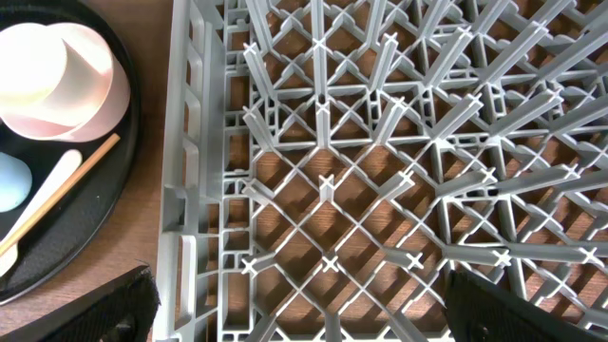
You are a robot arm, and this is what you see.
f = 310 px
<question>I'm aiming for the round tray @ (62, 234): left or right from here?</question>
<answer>left</answer>
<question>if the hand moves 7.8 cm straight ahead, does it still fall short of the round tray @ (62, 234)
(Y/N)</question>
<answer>Y</answer>
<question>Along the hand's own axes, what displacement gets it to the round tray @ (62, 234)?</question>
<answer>left 24.1 cm, down 11.4 cm, forward 17.9 cm</answer>
